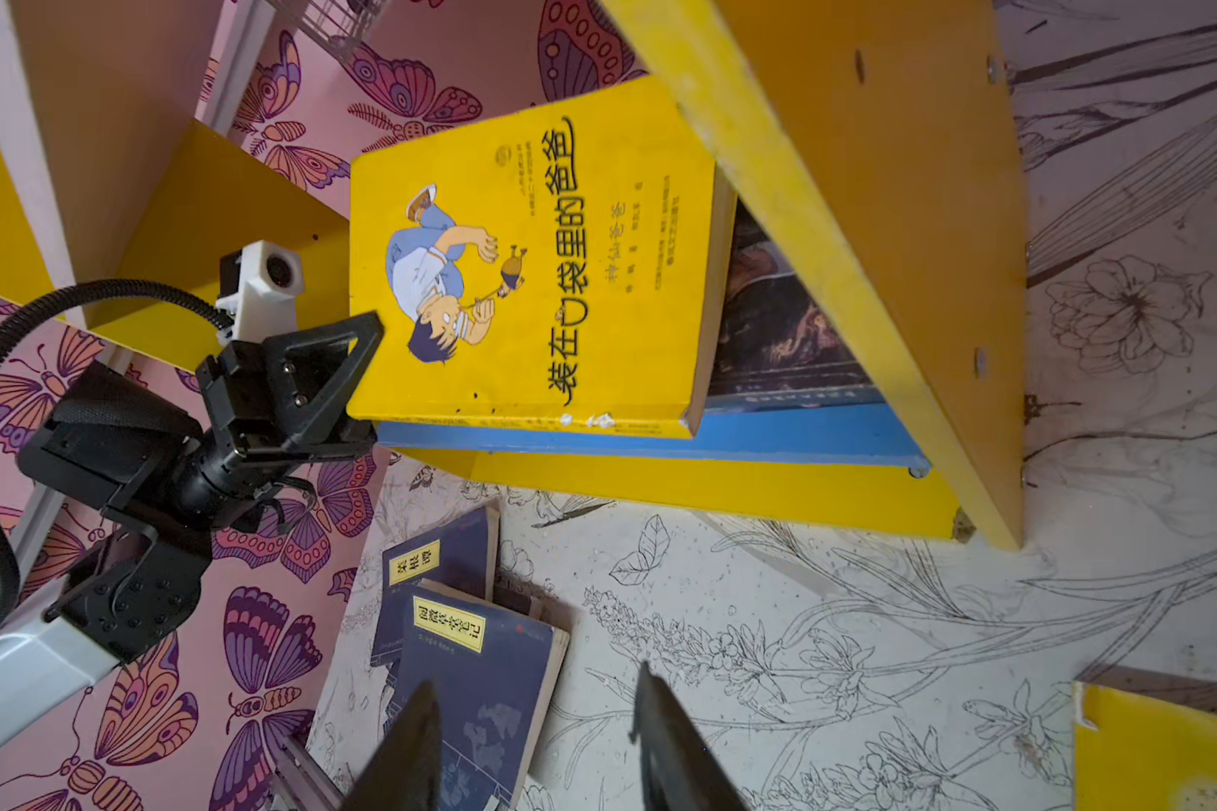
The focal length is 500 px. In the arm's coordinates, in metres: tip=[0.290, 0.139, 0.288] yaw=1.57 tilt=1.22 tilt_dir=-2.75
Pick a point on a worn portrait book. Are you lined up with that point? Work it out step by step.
Worn portrait book: at (541, 227)
Spot straight below the gripper: (919, 747)
Offset right in the picture ≈ -0.018 m
Offset up in the picture ≈ 0.175 m
Picture right, in the arm's axes = (cos(yaw), sin(yaw)) = (cos(1.57), sin(1.57)) = (0.001, 1.000)
Picture up, in the arm's axes = (-sin(yaw), cos(yaw)) = (-1.000, 0.001)
Move = offset right × picture right + offset up × picture up = -0.018 × (0.001, 1.000) + 0.175 × (-1.000, 0.001) = (-0.175, -0.018) m
New position = tip + move = (0.290, 0.139) + (-0.175, -0.018) = (0.115, 0.121) m
Length of the move = √((-0.175)² + (-0.018)²) = 0.176 m
Lined up (within 0.02 m)? 0.176 ≥ 0.02, so no
